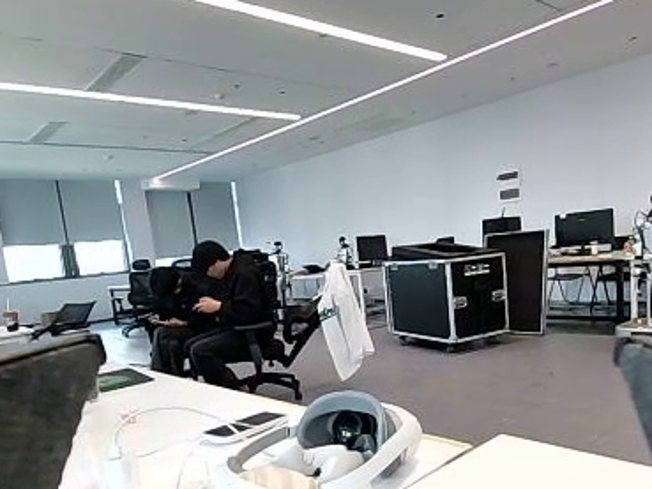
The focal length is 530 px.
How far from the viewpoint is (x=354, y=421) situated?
2.565 ft

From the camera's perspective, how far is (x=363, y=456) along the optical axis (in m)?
0.732

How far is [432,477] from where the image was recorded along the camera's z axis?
685 mm

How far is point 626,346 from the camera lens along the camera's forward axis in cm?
8.1

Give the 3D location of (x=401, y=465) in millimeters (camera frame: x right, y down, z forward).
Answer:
(108, 315, 725)

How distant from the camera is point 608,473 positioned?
24.77 inches

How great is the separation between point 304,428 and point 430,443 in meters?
0.201

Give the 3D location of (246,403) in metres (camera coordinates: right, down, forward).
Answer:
(-0.176, 0.351, 1.152)

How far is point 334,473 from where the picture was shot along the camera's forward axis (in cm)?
64.1

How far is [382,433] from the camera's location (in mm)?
684

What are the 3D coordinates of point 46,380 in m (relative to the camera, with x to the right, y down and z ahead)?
(-0.038, 0.019, 0.074)

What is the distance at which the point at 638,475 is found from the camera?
61.2 centimetres

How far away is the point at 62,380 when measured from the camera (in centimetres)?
7.7
